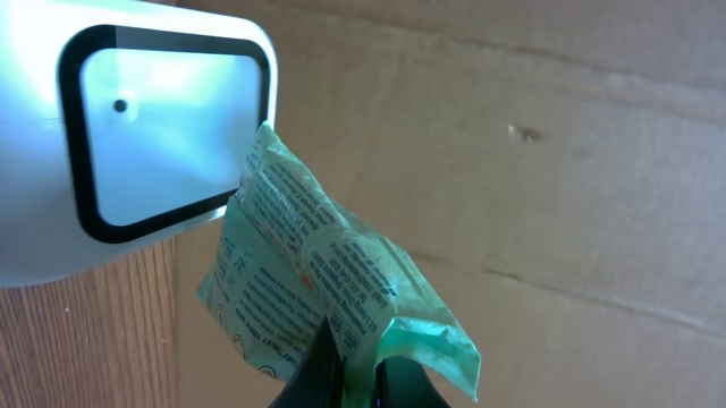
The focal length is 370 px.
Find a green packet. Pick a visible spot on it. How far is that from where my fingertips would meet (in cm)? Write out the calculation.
Where the fingertips would meet: pixel (358, 337), depth ≈ 9.5 cm
Green packet: pixel (309, 268), depth ≈ 9.1 cm
Ahead = object depth − fingertip depth = 9.1 − 9.5 = -0.4 cm
Right of the fingertips ≈ -1.2 cm
Down from the fingertips ≈ -1.9 cm
Total distance = √(ahead² + right² + down²) = √((-0.4)² + (-1.2)² + (-1.9)²) = 2.3 cm
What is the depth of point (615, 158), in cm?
22.5
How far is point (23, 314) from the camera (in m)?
0.173
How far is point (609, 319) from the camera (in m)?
0.255
